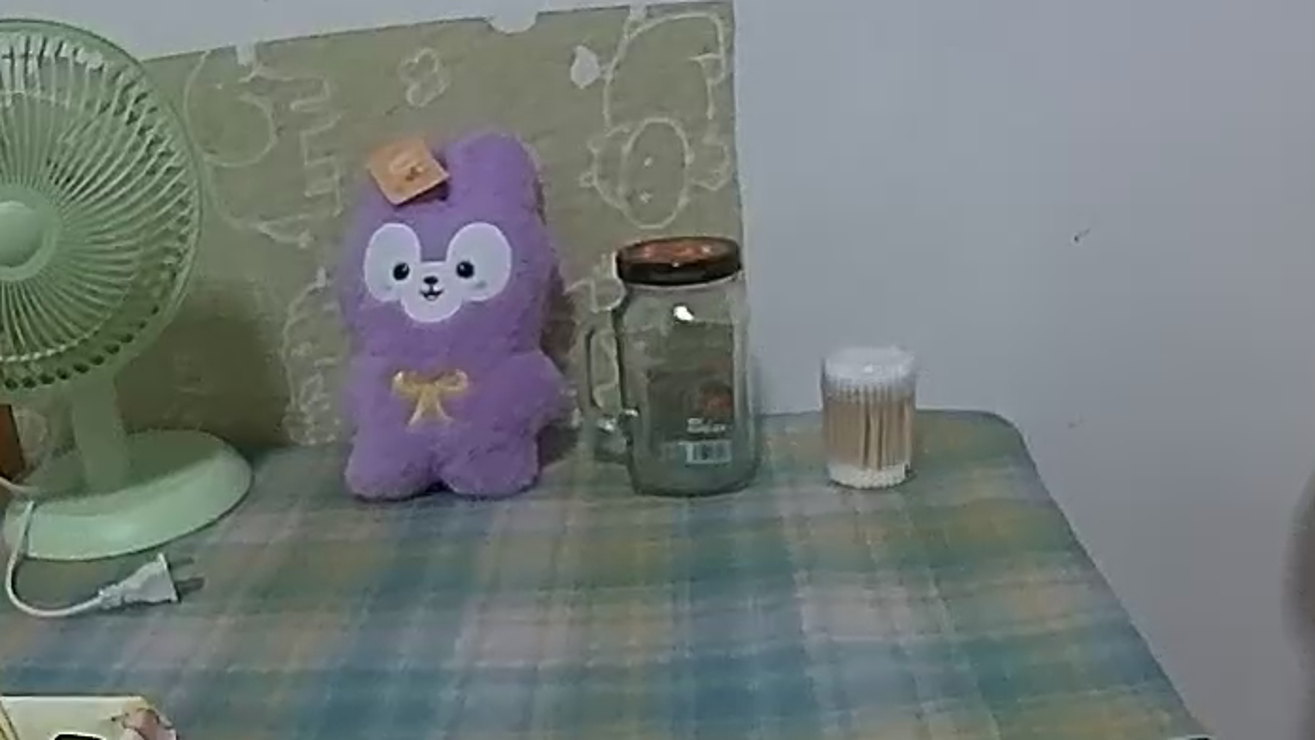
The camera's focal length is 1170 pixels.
The purple plush toy near column 451, row 286 measures 127 millimeters across.
The span of the purple plush toy near column 451, row 286 along its longest direction is 221 millimeters.
When the purple plush toy near column 451, row 286 and the green desk fan near column 19, row 184 are compared by camera distance, the farther is the purple plush toy.
